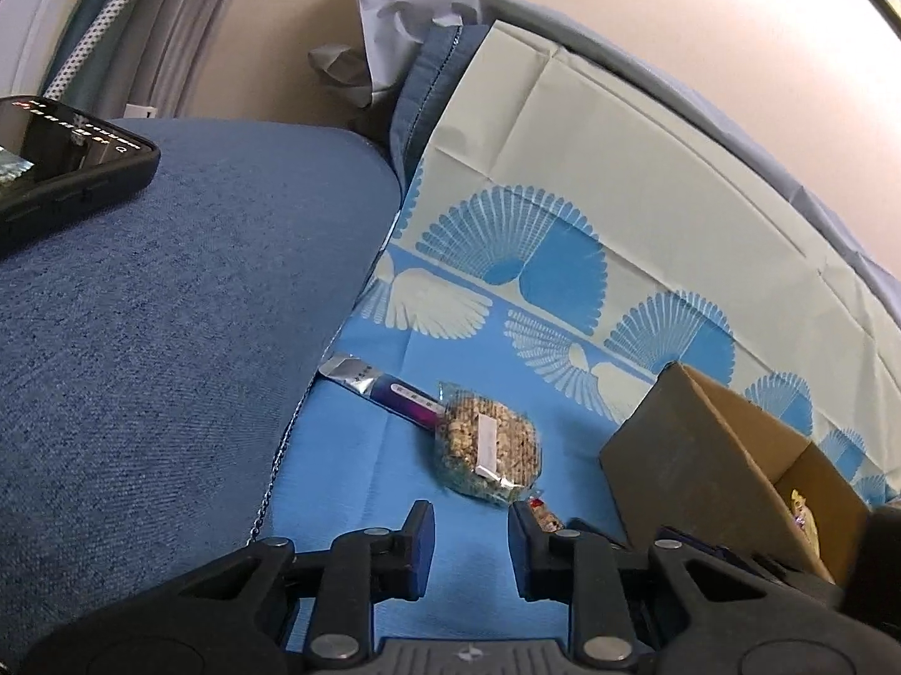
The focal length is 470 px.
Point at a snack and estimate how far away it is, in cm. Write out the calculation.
Location: (487, 455)
Edge pixels: (435, 430), (540, 471)
Span in the image = √((540 − 435)² + (471 − 430)²) = 113 px
Actual span ≈ 8.5 cm
Depth = focal length × actual span / span in the image = 470 × 8.5 / 113 = 35.4 cm
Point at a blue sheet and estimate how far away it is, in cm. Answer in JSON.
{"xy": [356, 468], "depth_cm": 30.6}
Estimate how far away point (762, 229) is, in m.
0.650
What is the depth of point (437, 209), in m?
0.568
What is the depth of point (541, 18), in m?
0.498
